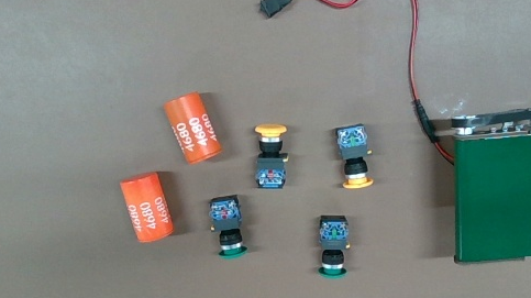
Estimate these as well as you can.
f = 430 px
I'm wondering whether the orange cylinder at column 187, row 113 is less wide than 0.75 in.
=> Nope.
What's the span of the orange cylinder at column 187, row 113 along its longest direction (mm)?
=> 78 mm.
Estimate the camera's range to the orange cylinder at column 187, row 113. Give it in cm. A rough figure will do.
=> 51 cm.
